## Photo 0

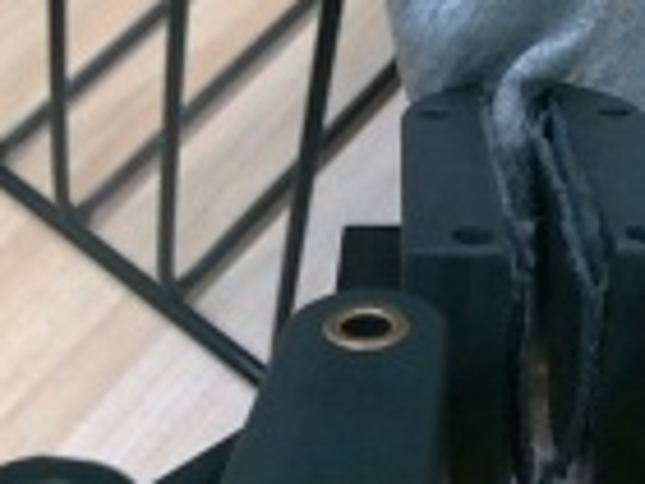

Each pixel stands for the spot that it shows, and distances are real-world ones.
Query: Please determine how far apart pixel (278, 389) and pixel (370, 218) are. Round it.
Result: 0.15 metres.
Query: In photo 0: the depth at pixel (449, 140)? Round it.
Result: 0.11 metres.
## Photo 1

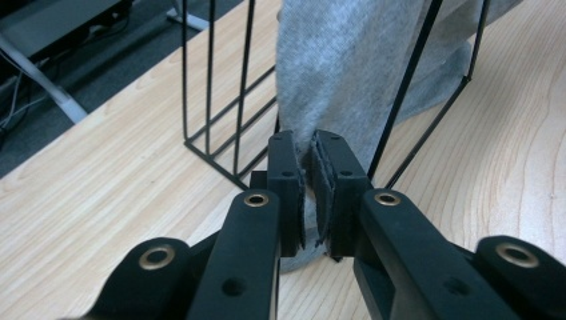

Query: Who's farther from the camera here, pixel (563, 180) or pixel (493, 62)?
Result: Pixel (493, 62).
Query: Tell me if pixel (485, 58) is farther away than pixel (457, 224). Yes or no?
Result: Yes.
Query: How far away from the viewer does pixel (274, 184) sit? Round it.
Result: 0.08 metres.
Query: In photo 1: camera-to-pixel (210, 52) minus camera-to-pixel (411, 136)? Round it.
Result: -0.03 metres.
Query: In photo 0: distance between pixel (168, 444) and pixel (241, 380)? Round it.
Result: 0.02 metres.
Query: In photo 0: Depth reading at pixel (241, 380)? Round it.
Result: 0.20 metres.
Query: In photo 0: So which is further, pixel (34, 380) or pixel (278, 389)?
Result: Pixel (34, 380).
